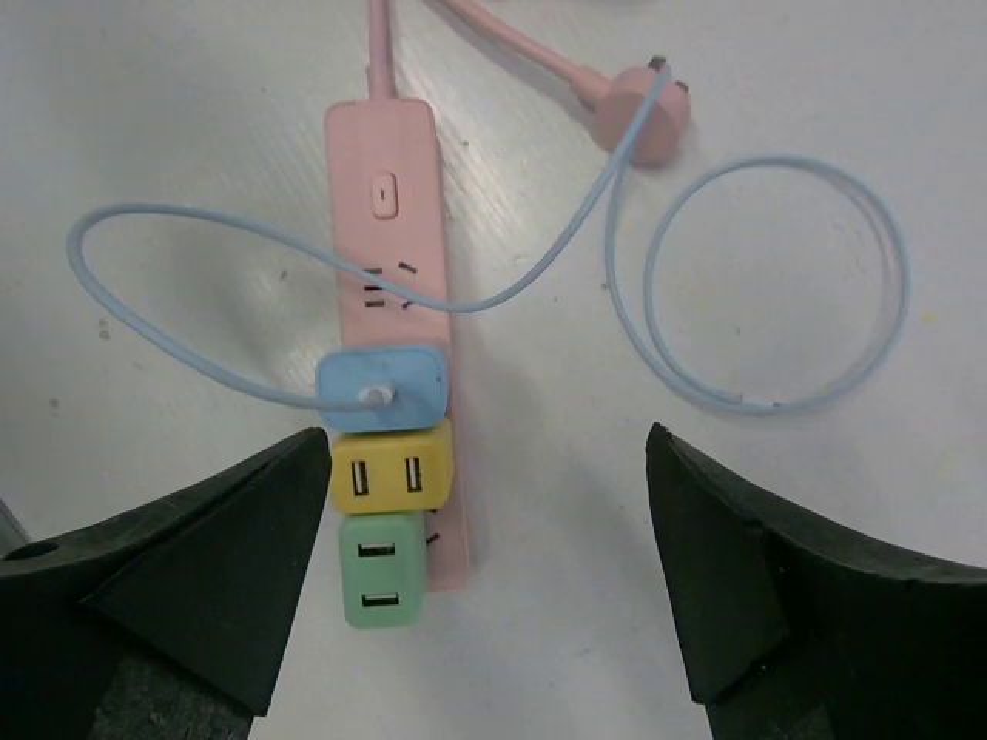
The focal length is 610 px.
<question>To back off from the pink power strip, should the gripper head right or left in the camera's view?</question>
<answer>Right.</answer>
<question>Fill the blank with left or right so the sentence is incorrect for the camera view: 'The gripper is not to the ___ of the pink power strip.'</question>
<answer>Right.</answer>
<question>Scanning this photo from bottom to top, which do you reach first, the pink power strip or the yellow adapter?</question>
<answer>The yellow adapter.</answer>
